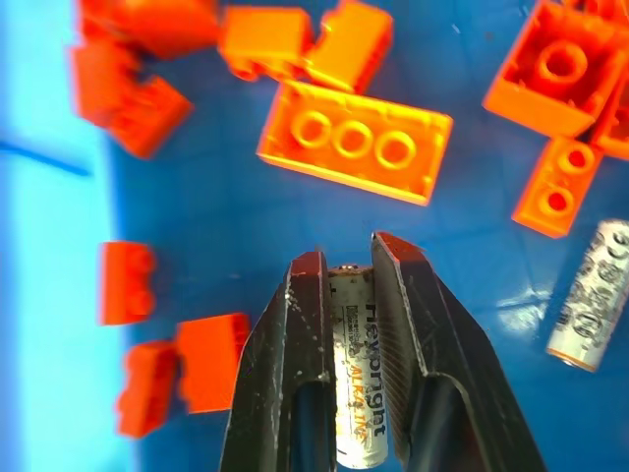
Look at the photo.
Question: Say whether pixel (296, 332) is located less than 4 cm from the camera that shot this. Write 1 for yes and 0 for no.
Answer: 0

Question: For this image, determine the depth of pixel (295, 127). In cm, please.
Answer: ~13.9 cm

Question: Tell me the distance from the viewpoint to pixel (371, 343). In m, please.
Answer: ~0.092 m

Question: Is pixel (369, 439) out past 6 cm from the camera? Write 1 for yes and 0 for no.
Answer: 1

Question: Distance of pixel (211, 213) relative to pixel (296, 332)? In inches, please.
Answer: ~3.8 in

